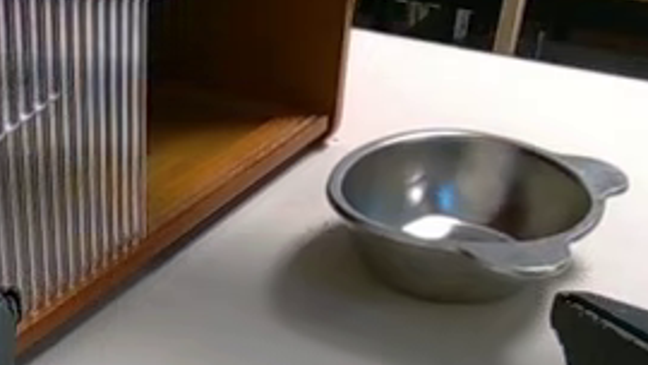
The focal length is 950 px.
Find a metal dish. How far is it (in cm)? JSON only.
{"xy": [464, 217], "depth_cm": 48.6}
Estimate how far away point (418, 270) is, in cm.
40.5
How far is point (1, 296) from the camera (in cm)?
10.3
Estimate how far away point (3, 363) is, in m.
0.104
